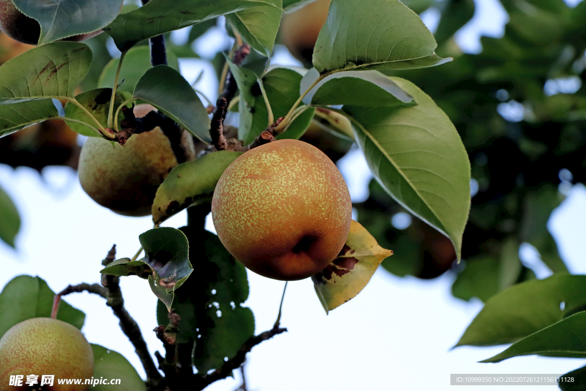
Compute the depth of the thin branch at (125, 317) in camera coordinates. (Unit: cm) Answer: About 49.0 cm.
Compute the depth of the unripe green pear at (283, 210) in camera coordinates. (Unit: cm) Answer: About 39.1 cm.
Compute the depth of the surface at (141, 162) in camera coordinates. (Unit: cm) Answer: About 50.3 cm.
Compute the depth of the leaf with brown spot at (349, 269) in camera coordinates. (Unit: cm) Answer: About 45.5 cm.
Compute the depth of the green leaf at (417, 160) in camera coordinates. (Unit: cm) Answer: About 47.1 cm.
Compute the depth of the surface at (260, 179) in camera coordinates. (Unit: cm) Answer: About 39.8 cm.
